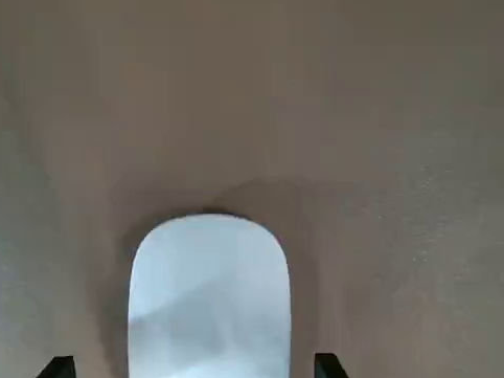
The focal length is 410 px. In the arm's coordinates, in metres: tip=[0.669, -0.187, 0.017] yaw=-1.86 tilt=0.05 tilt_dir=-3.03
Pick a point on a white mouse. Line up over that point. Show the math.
White mouse: at (210, 330)
Where the gripper would land: (198, 357)
Offset right in the picture ≈ 0.004 m
Offset up in the picture ≈ 0.017 m
Picture right, in the arm's axes = (cos(yaw), sin(yaw)) = (cos(-1.86), sin(-1.86)) = (-0.285, -0.958)
Picture up, in the arm's axes = (-sin(yaw), cos(yaw)) = (0.958, -0.285)
Move = offset right × picture right + offset up × picture up = 0.004 × (-0.285, -0.958) + 0.017 × (0.958, -0.285) = (0.015, -0.009) m
Goal = tip + move = (0.669, -0.187) + (0.015, -0.009) = (0.684, -0.196) m
Distance to move = √(0.015² + (-0.009)²) = 0.017 m
Already lined up (within 0.02 m)? 0.017 < 0.02, so yes
